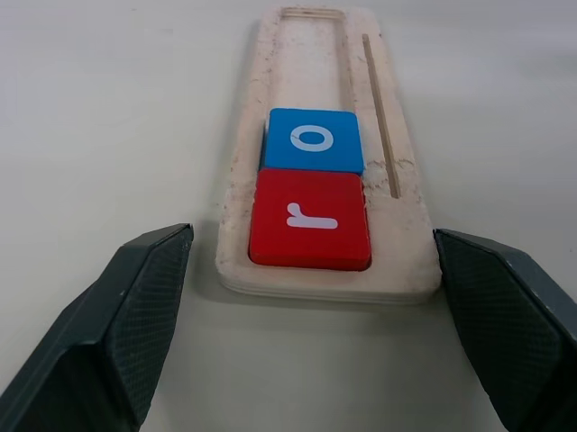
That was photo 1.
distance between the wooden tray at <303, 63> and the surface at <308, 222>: 9.8 cm
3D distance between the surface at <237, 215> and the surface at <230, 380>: 4.2 cm
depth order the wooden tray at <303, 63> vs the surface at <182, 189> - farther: the wooden tray at <303, 63>
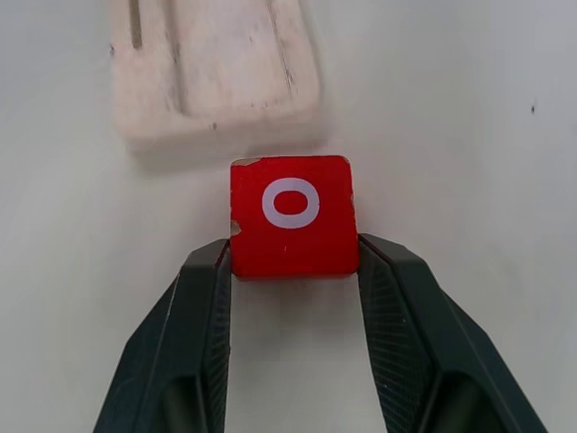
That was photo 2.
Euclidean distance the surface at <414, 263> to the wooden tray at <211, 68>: 7.8 cm
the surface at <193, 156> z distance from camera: 11.0 cm
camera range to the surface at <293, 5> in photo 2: 11.9 cm
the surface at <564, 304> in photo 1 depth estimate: 6.2 cm
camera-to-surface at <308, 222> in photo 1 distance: 9.3 cm
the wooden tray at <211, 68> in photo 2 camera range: 11.2 cm
